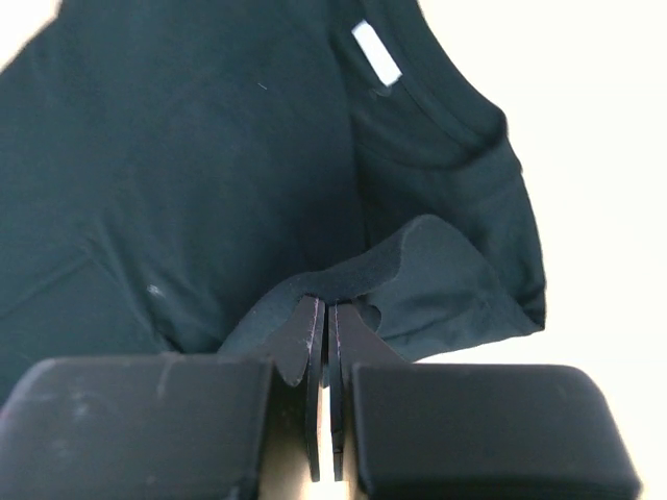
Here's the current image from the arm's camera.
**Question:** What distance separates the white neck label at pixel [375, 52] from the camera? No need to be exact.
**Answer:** The camera is 23cm from the white neck label at pixel [375, 52].

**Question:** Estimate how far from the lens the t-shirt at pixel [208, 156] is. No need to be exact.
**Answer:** Estimated at 27cm.

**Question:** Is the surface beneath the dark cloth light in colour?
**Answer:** Yes, it is.

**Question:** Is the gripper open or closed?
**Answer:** The gripper is closed, with its two fingertips almost touching.

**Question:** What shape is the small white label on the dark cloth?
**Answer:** The label is a narrow rectangle.

